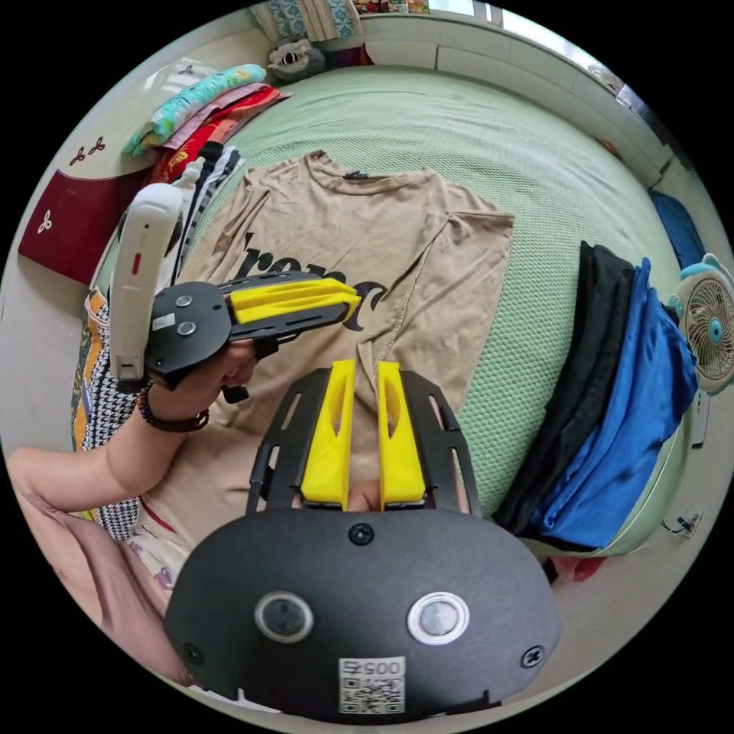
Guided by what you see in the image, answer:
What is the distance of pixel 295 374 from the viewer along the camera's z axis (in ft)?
0.73

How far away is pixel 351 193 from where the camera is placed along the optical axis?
9.12 inches

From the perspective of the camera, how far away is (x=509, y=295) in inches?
7.67

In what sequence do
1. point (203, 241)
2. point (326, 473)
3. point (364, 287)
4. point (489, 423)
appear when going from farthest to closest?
1. point (203, 241)
2. point (364, 287)
3. point (489, 423)
4. point (326, 473)

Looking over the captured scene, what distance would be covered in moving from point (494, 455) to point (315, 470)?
0.19m

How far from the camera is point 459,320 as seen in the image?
7.95 inches

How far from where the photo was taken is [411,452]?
0.07 m

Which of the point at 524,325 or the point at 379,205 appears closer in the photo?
the point at 524,325

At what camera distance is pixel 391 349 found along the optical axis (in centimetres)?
21.1

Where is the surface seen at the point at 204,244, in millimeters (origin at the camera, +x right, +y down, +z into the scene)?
(-278, -215, 260)

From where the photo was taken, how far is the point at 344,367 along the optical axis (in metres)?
0.11

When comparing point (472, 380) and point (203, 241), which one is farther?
point (203, 241)

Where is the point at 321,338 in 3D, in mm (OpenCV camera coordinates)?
(-50, -36, 221)

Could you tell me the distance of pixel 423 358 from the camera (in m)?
0.21

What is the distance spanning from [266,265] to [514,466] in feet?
1.23

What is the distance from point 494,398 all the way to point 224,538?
0.737ft

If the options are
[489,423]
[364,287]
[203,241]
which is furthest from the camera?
[203,241]

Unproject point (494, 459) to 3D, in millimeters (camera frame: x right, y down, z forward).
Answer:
(127, 89, 185)

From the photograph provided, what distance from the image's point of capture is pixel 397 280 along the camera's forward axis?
216 millimetres

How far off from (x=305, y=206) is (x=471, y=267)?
0.23 metres

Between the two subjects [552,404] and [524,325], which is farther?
[524,325]

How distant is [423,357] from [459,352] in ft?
0.12

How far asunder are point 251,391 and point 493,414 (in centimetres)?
26.3
